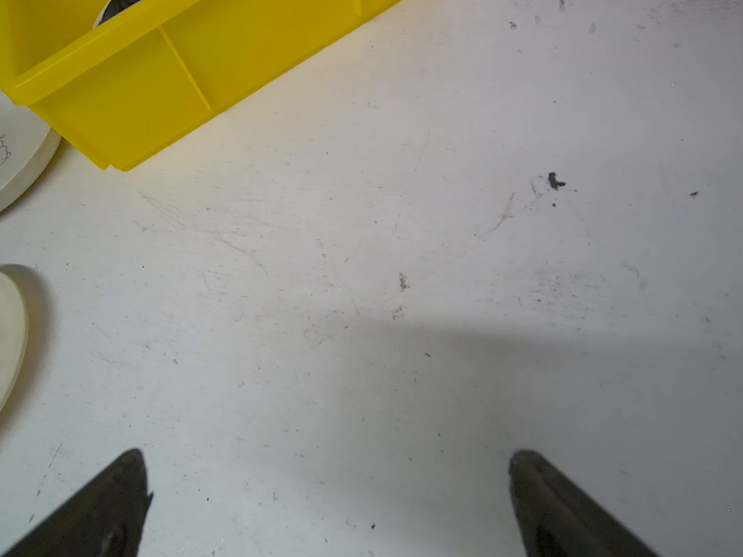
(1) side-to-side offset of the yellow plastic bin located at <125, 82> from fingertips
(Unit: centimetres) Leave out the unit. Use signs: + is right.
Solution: -13.9
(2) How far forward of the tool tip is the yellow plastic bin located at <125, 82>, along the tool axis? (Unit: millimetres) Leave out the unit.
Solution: 232
